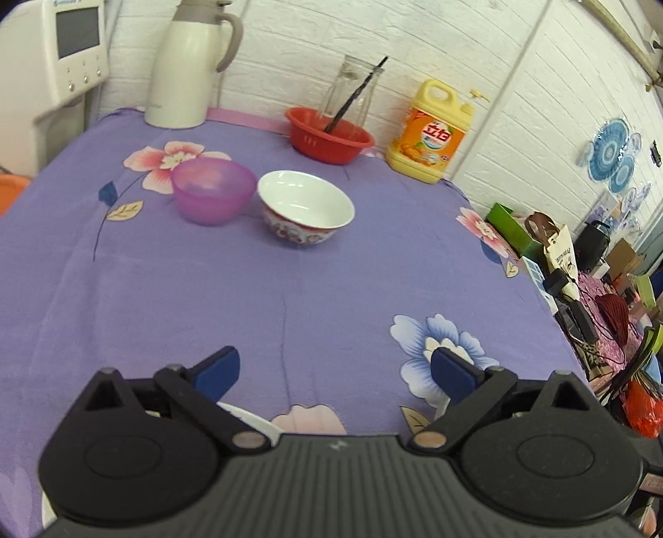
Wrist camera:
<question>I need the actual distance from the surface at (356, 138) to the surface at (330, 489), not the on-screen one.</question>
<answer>Roughly 0.594 m in a straight line.</answer>
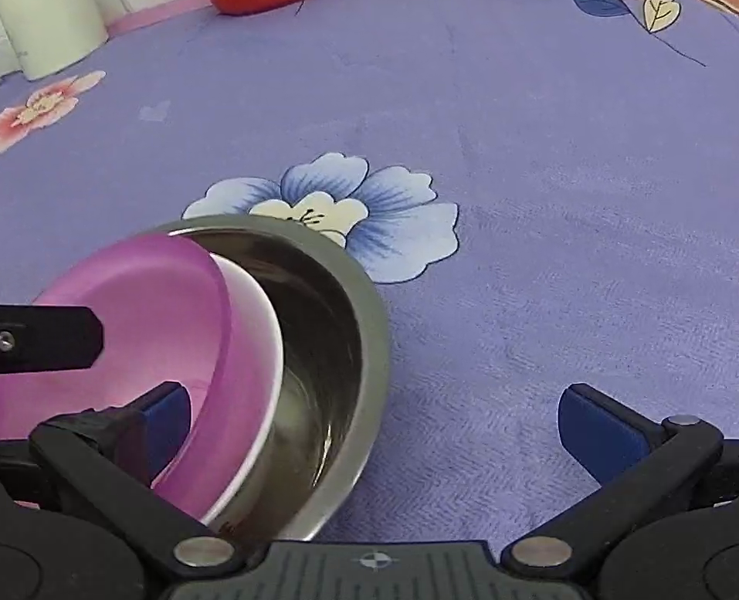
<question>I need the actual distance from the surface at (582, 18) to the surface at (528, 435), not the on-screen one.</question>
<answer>Roughly 0.336 m in a straight line.</answer>
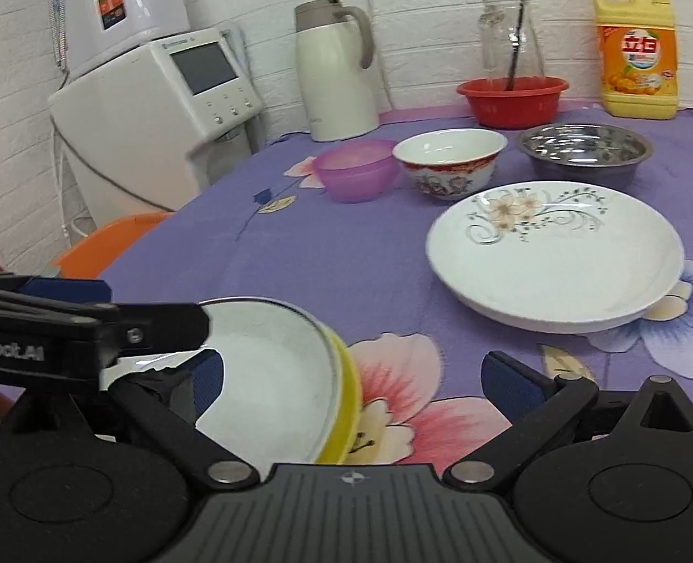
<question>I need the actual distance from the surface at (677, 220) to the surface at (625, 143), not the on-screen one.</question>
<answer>Roughly 0.108 m in a straight line.</answer>
